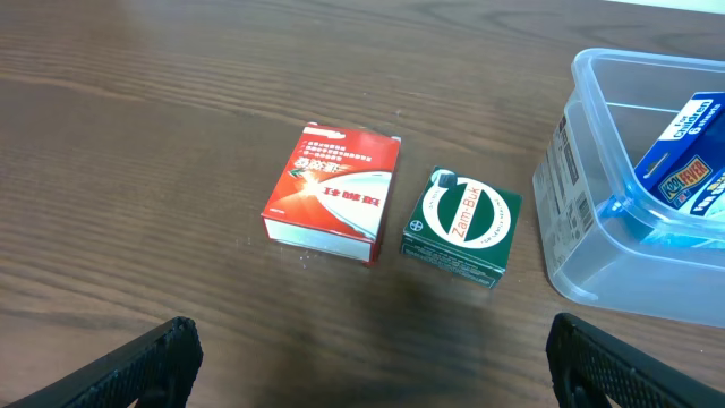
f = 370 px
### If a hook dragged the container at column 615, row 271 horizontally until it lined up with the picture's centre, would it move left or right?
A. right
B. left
B. left

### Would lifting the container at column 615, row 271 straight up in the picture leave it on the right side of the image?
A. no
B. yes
B. yes

